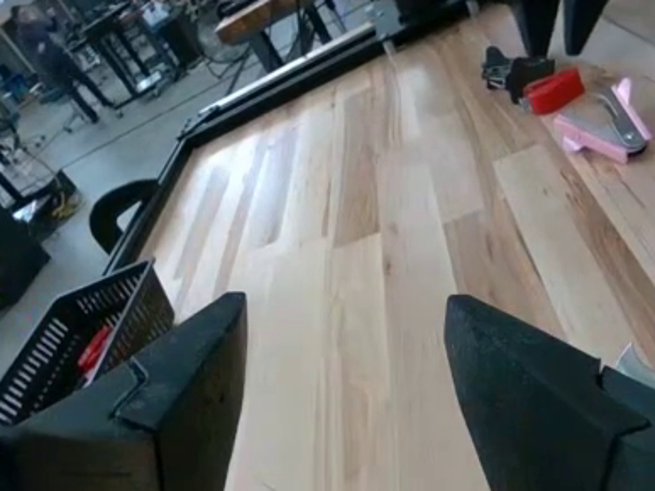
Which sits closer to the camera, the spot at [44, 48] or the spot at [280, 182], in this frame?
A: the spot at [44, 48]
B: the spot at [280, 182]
B
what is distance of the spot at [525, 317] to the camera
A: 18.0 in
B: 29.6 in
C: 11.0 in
C
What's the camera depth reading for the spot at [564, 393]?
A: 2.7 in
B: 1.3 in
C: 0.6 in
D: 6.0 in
A
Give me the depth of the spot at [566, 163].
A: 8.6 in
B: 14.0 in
B
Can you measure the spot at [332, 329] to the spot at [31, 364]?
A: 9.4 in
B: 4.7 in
A
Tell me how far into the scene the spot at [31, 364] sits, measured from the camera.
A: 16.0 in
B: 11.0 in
A
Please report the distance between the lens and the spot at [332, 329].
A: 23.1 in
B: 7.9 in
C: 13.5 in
C
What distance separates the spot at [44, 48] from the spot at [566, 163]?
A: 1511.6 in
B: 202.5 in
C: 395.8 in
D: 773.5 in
B
